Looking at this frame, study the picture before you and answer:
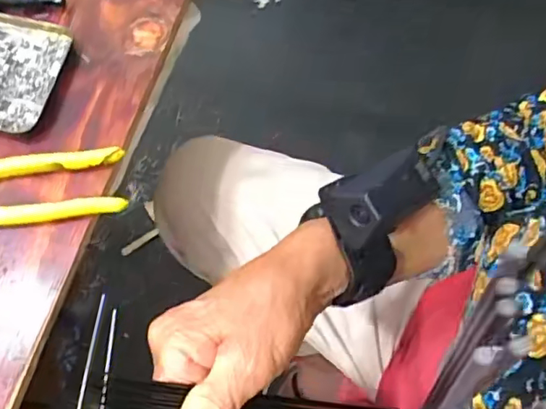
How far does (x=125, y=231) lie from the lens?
43.42 inches

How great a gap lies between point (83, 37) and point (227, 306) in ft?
0.848

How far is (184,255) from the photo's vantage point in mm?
579

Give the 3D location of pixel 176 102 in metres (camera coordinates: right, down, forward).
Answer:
(-0.244, -0.248, 1.307)

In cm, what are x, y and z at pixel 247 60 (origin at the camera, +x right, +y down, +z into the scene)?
(-7.7, -36.7, 140.0)

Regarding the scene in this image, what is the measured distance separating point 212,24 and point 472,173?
102.6 centimetres

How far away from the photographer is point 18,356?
332 millimetres

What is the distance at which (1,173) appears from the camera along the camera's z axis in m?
0.359

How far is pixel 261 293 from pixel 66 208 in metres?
0.155

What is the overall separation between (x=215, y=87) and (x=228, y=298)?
1.143 meters

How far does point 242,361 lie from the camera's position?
266 mm

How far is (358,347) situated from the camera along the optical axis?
516mm

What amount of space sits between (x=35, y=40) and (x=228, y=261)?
272mm

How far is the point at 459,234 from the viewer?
13.52 inches

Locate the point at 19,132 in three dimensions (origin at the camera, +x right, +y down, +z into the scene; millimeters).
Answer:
(-187, -53, 380)

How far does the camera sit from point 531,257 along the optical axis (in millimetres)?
289

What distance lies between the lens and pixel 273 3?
4.607ft

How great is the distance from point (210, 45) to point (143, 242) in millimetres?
500
